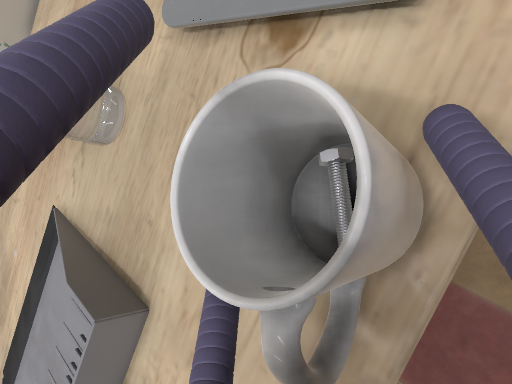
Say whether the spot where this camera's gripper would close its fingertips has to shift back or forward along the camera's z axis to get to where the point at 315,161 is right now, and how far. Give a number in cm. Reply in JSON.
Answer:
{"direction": "forward", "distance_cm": 5.5}

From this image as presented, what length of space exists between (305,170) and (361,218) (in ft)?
0.370

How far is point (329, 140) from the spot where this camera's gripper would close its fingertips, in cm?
5.3

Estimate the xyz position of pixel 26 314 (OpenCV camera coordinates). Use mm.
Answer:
(-280, 149, 405)

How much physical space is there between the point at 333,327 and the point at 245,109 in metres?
0.103

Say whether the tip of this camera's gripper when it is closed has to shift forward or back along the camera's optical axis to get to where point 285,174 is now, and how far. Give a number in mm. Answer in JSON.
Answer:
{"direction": "forward", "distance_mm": 50}

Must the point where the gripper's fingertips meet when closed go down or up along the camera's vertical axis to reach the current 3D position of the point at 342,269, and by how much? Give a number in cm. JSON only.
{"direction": "down", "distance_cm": 4.1}

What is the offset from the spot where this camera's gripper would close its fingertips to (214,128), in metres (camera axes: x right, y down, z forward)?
(-0.022, -0.006, -0.005)

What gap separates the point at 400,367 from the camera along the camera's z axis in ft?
0.542

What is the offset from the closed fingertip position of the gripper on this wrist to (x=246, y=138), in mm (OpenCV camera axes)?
(-10, -4, 10)

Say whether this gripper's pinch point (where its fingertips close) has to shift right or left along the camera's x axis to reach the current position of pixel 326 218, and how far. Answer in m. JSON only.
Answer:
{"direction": "right", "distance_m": 0.034}

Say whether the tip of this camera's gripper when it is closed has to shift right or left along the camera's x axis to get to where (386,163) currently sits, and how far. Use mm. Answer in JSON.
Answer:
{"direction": "right", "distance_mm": 36}

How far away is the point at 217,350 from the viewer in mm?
130

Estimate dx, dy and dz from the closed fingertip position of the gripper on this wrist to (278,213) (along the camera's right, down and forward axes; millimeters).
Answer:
(7, 32, 49)

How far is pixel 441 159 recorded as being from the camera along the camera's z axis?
0.109 meters

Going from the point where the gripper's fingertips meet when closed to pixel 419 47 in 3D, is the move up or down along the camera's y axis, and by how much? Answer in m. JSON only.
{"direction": "up", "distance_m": 0.056}

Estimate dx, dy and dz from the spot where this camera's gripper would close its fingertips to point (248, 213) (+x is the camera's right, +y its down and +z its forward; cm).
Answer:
(-0.9, 3.1, 2.7)

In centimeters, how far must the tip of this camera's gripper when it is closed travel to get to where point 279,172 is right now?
4.6

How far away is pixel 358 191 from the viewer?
0.290ft
